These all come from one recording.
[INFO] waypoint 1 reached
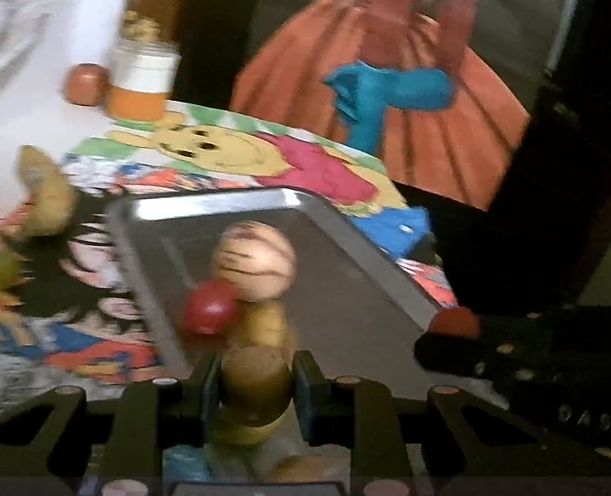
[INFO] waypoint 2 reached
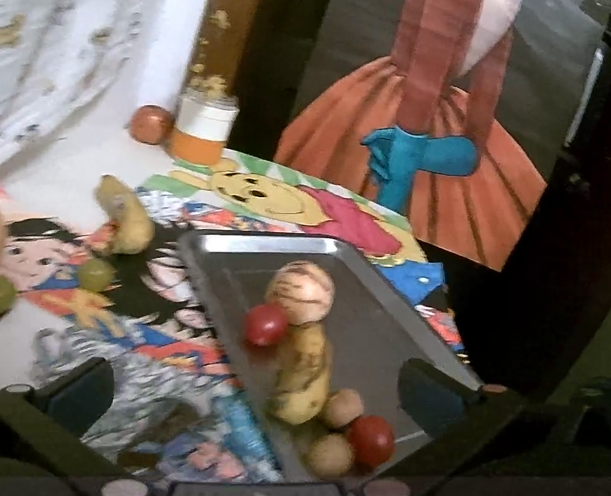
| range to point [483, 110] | 86.2 centimeters |
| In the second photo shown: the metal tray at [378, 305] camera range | 43.2 centimeters |
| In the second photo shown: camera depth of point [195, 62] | 64.9 centimeters |
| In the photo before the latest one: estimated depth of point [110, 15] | 53.7 centimeters |
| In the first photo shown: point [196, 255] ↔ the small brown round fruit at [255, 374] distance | 19.9 centimeters |
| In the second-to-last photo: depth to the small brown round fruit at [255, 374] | 13.2 centimeters |
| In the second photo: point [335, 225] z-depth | 59.9 centimeters |
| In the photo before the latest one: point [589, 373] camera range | 13.6 centimeters |
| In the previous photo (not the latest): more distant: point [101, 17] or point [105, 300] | point [101, 17] |
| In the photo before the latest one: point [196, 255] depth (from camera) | 31.8 centimeters |
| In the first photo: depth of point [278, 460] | 19.0 centimeters |
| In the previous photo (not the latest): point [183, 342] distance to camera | 23.9 centimeters |
